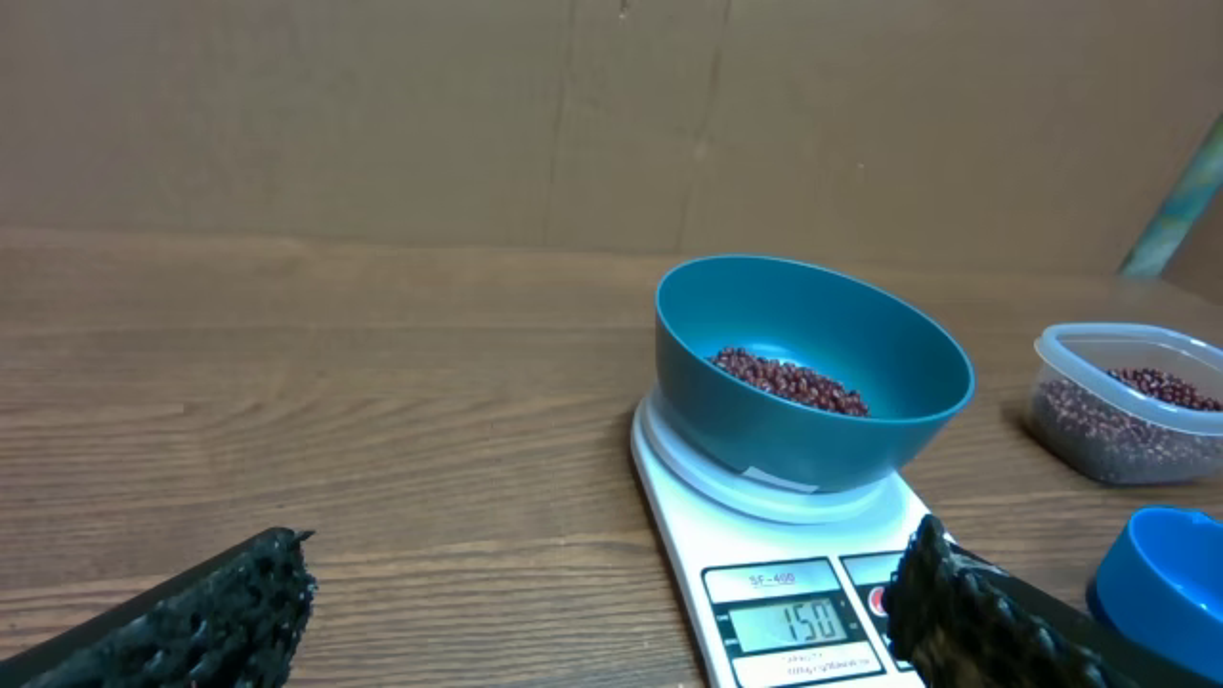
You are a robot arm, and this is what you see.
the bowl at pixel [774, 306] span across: 5 inches
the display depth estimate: 11 inches
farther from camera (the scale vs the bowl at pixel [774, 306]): the bowl
